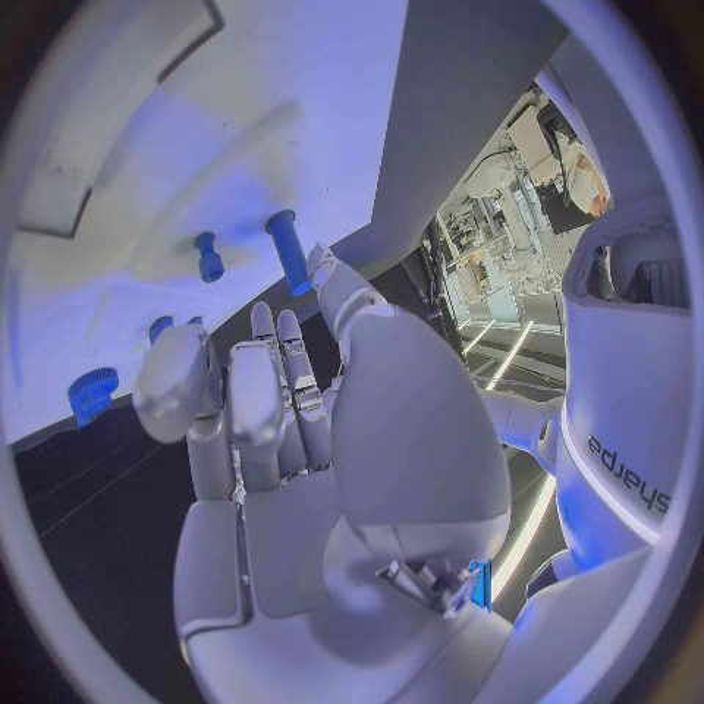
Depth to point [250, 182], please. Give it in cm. Approx. 7.8 centimetres
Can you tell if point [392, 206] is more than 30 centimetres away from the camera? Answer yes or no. No
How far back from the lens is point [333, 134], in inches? Approx. 3.1 inches
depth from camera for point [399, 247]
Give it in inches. Approx. 16.8 inches
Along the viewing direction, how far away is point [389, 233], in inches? Approx. 11.8 inches
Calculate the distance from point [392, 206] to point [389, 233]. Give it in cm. Approx. 9.9 centimetres
